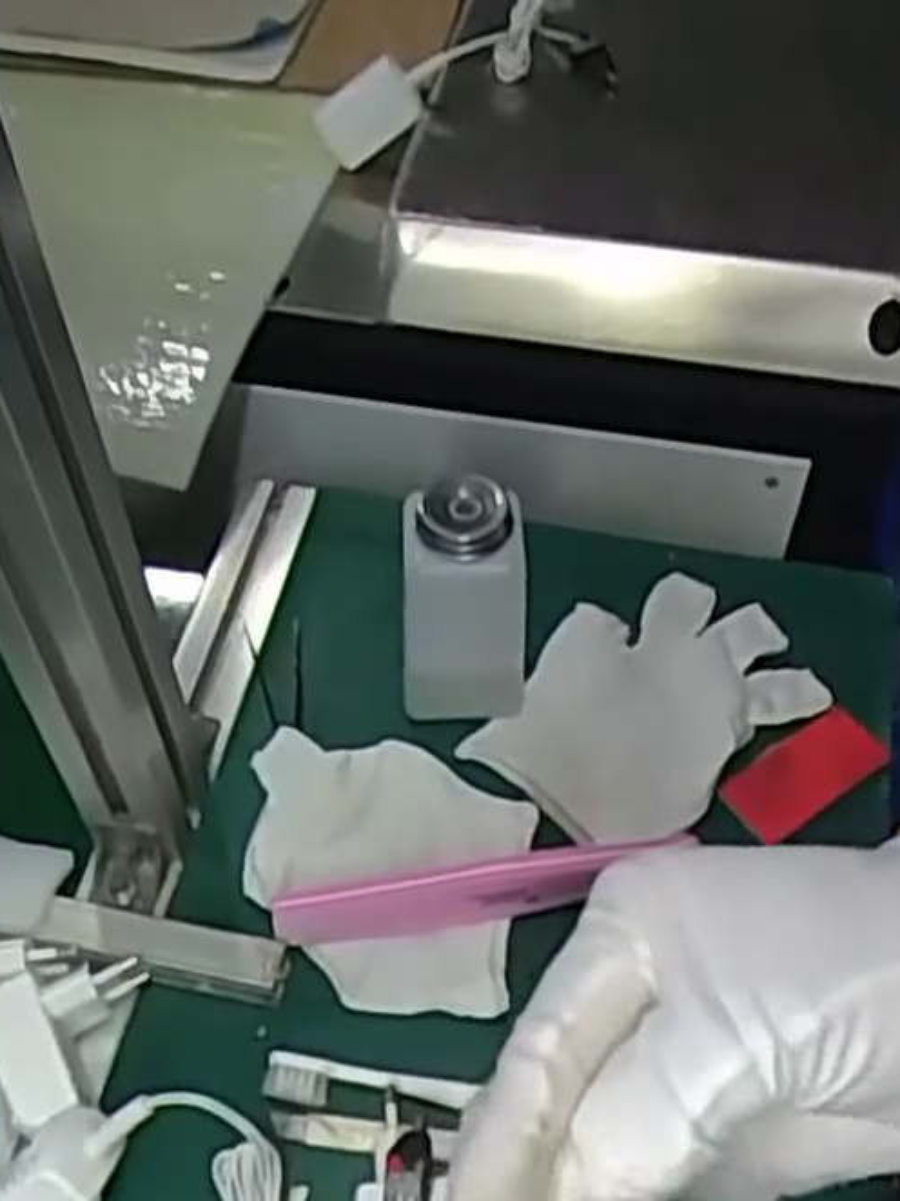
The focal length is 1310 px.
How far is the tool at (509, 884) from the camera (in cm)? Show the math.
Edges: (272, 919), (694, 841)
True span parallel to the image plane: about 17.3 cm
Span in the image = sqrt((694 - 272)^2 + (919 - 841)^2) = 429 px
Distance = focal length * true span / span in the image = 1310 * 17.3 / 429 = 52.8 cm
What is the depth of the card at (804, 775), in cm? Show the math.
Edges: (740, 821), (866, 727)
True span parallel to the image plane: about 6.9 cm
Span in the image = sqrt((866 - 740)^2 + (821 - 727)^2) = 157 px
Distance = focal length * true span / span in the image = 1310 * 6.9 / 157 = 57.6 cm
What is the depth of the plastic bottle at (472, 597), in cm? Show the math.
Edges: (464, 474), (464, 719)
True span parallel to the image plane: about 10.4 cm
Span in the image = 719 - 474 = 245 px
Distance = focal length * true span / span in the image = 1310 * 10.4 / 245 = 55.6 cm
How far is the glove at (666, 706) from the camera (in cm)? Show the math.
Edges: (533, 802), (761, 607)
True span parallel to the image plane: about 13.7 cm
Span in the image = sqrt((761 - 533)^2 + (802 - 607)^2) = 300 px
Distance = focal length * true span / span in the image = 1310 * 13.7 / 300 = 59.8 cm
